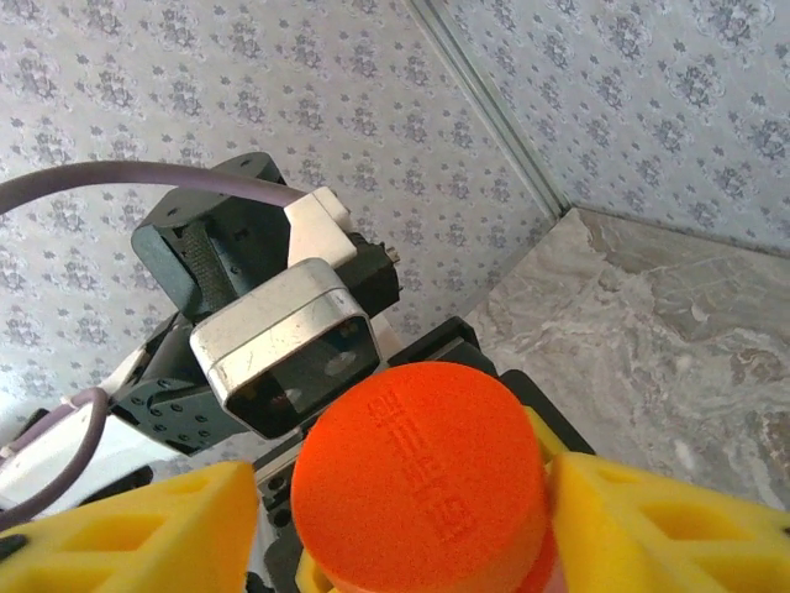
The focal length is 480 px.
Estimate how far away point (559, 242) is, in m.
0.831
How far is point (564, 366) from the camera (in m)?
0.654
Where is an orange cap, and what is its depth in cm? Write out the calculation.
Pixel: (417, 494)
Endpoints: (293, 477), (543, 477)
Size in the image = 543 - 293 = 250 px
Real size: about 4.9 cm
Distance from the camera = focal length * real size / size in the image = 480 * 4.9 / 250 = 9.4 cm
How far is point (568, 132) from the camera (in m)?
0.724
